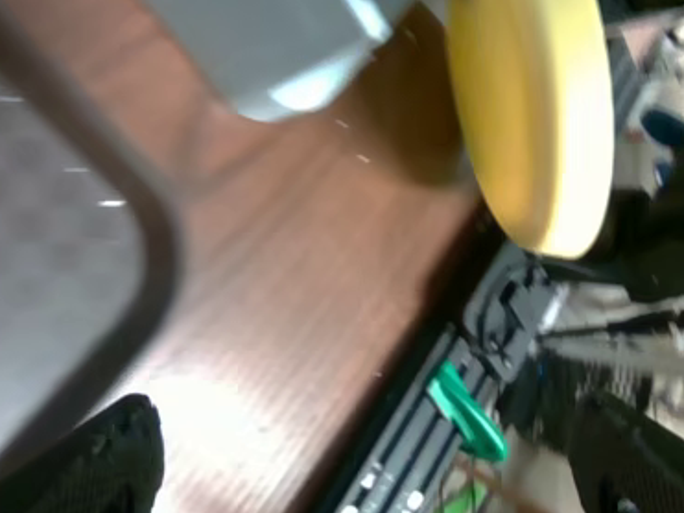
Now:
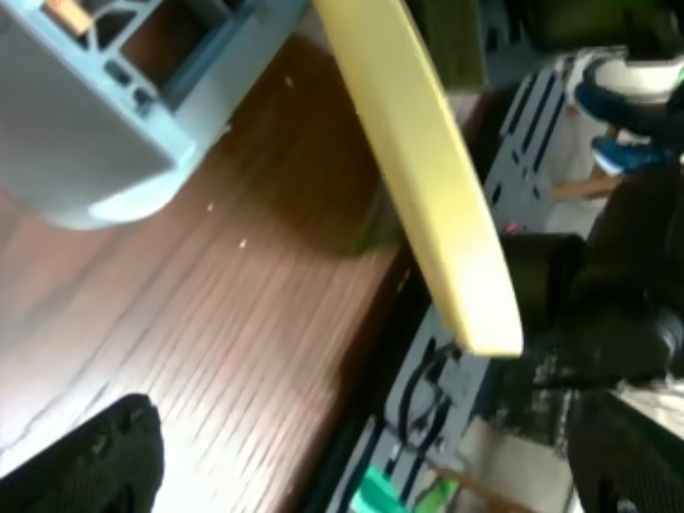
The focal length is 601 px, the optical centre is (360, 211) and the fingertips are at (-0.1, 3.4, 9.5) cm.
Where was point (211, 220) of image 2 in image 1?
[342, 135]
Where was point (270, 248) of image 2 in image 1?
[383, 168]
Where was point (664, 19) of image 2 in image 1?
out of view
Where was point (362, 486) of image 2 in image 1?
[439, 376]
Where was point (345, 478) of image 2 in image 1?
[424, 371]
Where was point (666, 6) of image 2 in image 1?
out of view
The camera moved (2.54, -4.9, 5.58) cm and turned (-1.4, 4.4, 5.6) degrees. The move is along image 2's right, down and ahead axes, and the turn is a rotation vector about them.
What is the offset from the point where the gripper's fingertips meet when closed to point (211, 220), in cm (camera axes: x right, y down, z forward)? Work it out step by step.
Same point in image 1: (342, 135)
Lens distortion: small
With the camera's turn undone = (342, 135) rotated by (1.4, -4.4, -5.6) degrees = (287, 124)
Shift in y = 124 - 220 = -96 px
Pixels from centre = 124 - 211 = -87 px
Depth = (focal length × move down - pixels from centre × move ahead) / shift = (601 × (-4.9) - (-87) × 5.58) / (-96) = (-2944.9 - (-485.46)) / (-96) = -2459.44 / (-96) = 25.6 cm
Right of the camera = (x - centre x) × depth / focal length = (211 - 360) × 25.6 / 601 = -6.3 cm
Down from the camera = (y - centre y) × depth / focal length = (220 - 211) × 25.6 / 601 = 0.4 cm
From the fingertips = (right, down, depth) - fingertips = (-6.3, 0.4, 25.6) - (-0.1, 3.4, 9.5) = (-6.2, -3.0, 16.1) cm
Between the fingers? no
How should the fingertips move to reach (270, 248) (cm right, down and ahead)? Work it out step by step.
Same point in image 1: (383, 168)
Lens distortion: small
With the camera's turn undone = (383, 168) rotated by (1.4, -4.4, -5.6) degrees = (332, 153)
Shift in y = 153 - 248 = -95 px
Pixels from centre = 153 - 211 = -58 px
Depth = (focal length × move down - pixels from centre × move ahead) / shift = (601 × (-4.9) - (-58) × 5.58) / (-95) = (-2944.9 - (-323.64)) / (-95) = -2621.26 / (-95) = 27.6 cm
Right of the camera = (x - centre x) × depth / focal length = (270 - 360) × 27.6 / 601 = -4.1 cm
Down from the camera = (y - centre y) × depth / focal length = (248 - 211) × 27.6 / 601 = 1.7 cm
From the fingertips = (right, down, depth) - fingertips = (-4.1, 1.7, 27.6) - (-0.1, 3.4, 9.5) = (-4.0, -1.7, 18.1) cm
Between the fingers? no
